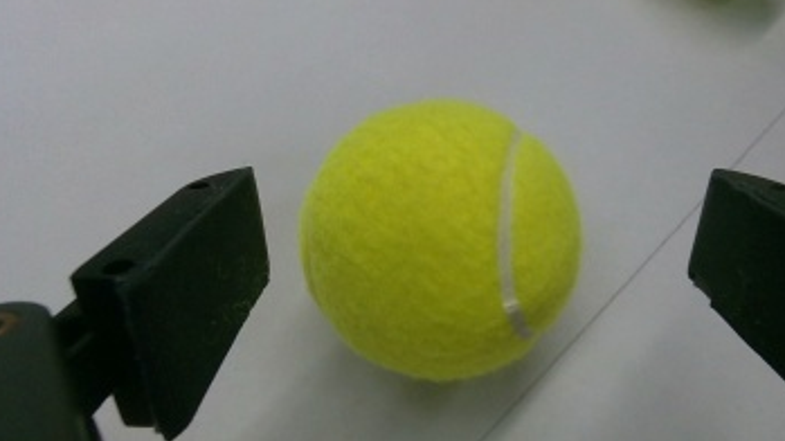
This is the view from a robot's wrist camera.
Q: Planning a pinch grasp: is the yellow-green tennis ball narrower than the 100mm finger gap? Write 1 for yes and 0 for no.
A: 1
